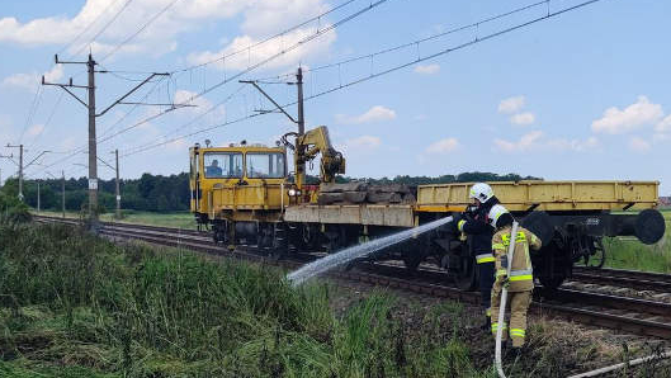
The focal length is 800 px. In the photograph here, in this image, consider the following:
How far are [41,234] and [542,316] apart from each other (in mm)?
14572

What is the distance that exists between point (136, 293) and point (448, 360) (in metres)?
4.21

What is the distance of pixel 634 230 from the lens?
1130 centimetres

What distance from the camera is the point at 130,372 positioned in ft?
18.9

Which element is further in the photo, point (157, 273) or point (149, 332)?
point (157, 273)

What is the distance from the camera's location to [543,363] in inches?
292

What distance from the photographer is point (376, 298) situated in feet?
27.9

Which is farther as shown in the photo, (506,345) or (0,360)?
(506,345)

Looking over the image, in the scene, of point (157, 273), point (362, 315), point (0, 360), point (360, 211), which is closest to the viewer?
point (0, 360)

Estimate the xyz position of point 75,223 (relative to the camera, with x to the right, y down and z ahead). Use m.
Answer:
(-10.20, 1.38, 31.12)

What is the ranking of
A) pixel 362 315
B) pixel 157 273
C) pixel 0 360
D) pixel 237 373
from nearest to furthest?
pixel 237 373 → pixel 0 360 → pixel 362 315 → pixel 157 273

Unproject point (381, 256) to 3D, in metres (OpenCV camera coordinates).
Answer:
(0.93, 1.40, 16.42)

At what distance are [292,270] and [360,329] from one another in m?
8.54

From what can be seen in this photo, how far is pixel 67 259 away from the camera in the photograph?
12659mm

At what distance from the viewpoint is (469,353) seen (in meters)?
7.99

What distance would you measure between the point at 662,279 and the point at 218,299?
8458mm

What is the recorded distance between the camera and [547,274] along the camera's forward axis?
11424 mm

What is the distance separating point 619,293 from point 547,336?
3892 mm

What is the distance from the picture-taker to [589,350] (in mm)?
7875

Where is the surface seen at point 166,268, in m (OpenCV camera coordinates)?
(-2.21, 1.04, 10.41)

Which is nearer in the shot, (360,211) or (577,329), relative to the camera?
(577,329)

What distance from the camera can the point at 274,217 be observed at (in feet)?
63.3

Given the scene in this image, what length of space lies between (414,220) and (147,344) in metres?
5.87
